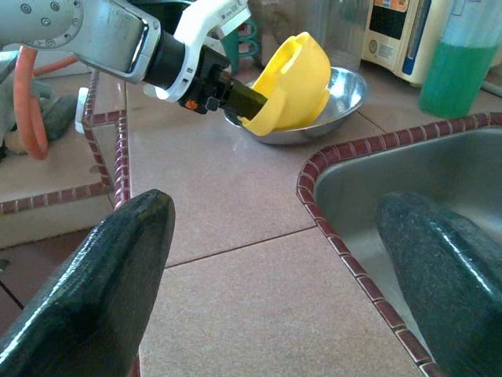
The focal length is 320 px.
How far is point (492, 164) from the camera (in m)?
0.392
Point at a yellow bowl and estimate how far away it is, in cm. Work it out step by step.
Position in the image: (293, 82)
Endpoints: (263, 135), (321, 48)
Apparent size = sqrt((321 - 263)^2 + (135 - 48)^2) = 105 px
True size: about 9.9 cm
Depth = focal length * true size / apparent size = 320 * 9.9 / 105 = 30.2 cm
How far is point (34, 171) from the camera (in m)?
0.516
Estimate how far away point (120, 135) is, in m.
0.388
